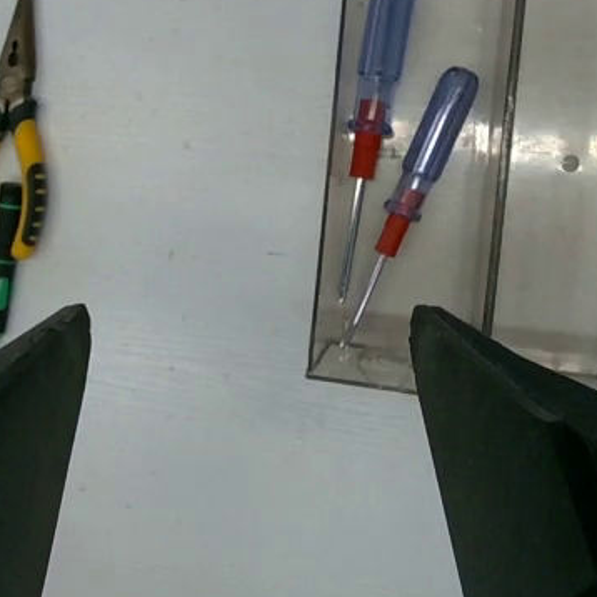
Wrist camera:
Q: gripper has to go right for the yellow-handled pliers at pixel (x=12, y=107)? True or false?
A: False
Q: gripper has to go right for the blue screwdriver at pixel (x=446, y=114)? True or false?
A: True
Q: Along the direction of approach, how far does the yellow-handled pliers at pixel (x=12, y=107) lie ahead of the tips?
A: About 234 millimetres
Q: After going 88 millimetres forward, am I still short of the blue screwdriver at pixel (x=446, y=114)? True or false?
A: True
